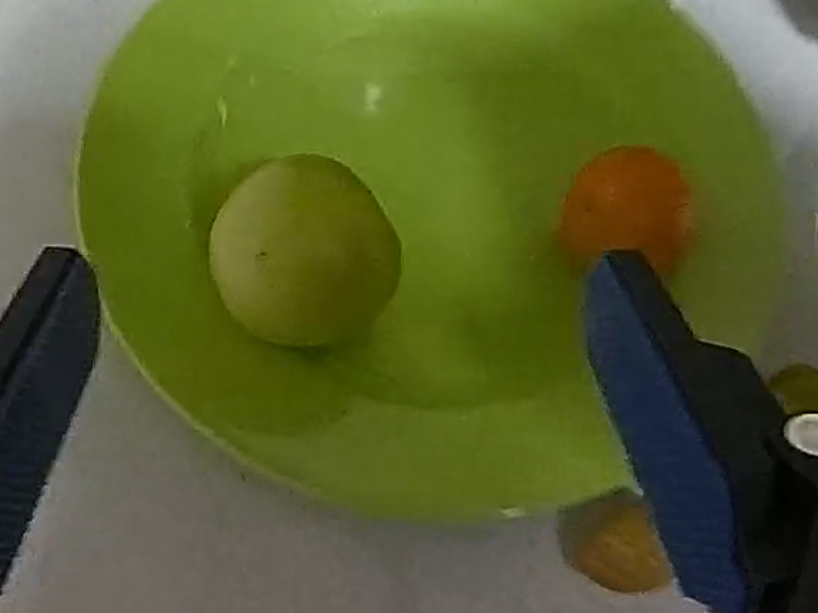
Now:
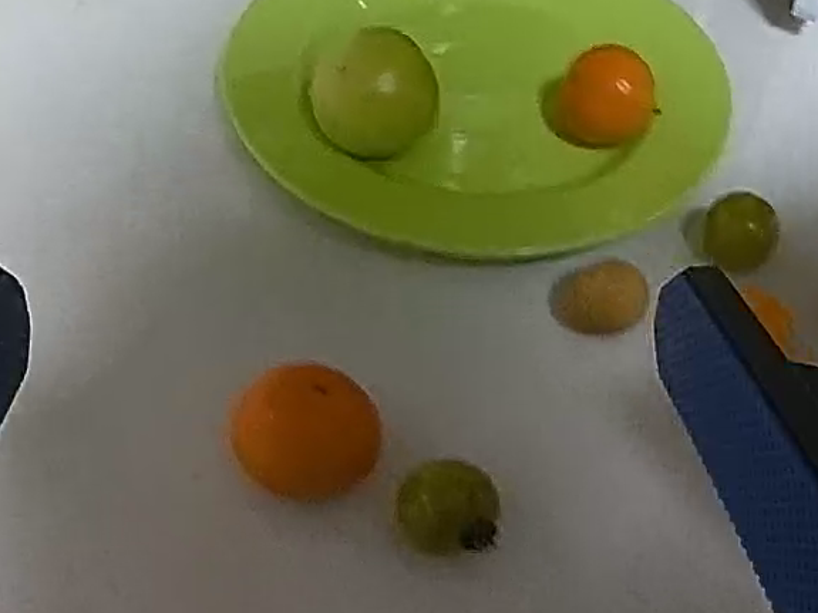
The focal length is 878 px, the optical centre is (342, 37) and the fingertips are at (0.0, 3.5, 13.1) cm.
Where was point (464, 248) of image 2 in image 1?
[450, 503]
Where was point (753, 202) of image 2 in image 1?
out of view
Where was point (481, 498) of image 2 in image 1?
out of view
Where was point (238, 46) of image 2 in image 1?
[98, 145]
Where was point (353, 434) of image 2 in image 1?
out of view
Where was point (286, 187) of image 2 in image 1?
[197, 428]
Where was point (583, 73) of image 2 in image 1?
[596, 184]
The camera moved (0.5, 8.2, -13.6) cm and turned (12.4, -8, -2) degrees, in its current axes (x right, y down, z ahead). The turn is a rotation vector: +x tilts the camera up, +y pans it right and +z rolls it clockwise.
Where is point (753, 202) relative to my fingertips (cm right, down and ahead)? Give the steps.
Match in image 1: out of view, so can't triangulate
Estimated depth ≈ 29.5 cm
Right of the camera ≈ 15.2 cm
Down from the camera ≈ 6.1 cm
Offset = (right, down, depth) - fingertips = (15.2, 6.1, 29.5) - (0.0, 3.5, 13.1) = (15.2, 2.6, 16.4) cm
Between the fingers? no
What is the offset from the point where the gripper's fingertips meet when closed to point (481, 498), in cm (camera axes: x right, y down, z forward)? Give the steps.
Match in image 1: out of view, so can't triangulate
Estimated depth ≈ 21.2 cm
Right of the camera ≈ 3.8 cm
Down from the camera ≈ 12.5 cm
Offset = (right, down, depth) - fingertips = (3.8, 12.5, 21.2) - (0.0, 3.5, 13.1) = (3.8, 9.0, 8.1) cm
Between the fingers? no
